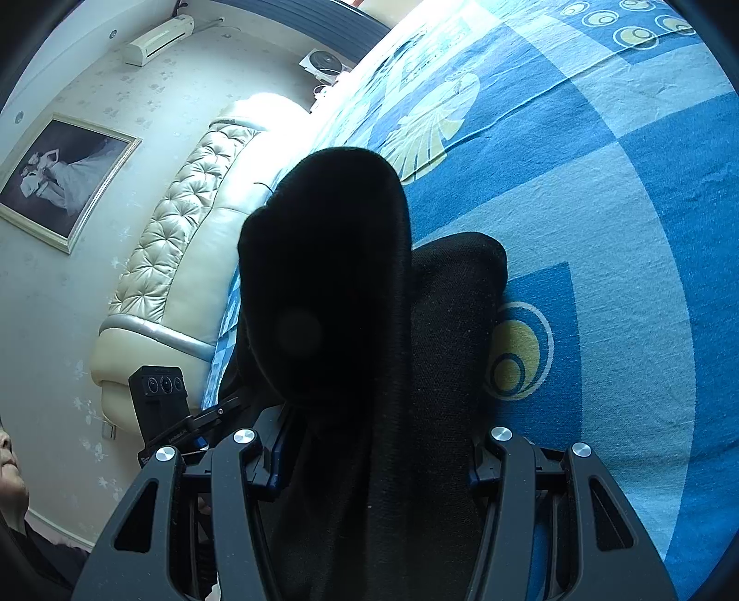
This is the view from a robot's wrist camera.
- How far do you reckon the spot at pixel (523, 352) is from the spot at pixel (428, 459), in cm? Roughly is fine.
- 5 cm
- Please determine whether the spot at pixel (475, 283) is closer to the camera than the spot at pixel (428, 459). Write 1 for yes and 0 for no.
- 0
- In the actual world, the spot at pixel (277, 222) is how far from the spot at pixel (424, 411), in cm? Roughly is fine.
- 7 cm
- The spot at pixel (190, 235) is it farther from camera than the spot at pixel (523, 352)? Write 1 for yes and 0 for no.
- 1
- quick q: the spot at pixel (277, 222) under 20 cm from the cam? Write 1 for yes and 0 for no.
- 1
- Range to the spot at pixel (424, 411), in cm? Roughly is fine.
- 8 cm
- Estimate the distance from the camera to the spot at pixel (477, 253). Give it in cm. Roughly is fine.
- 9 cm
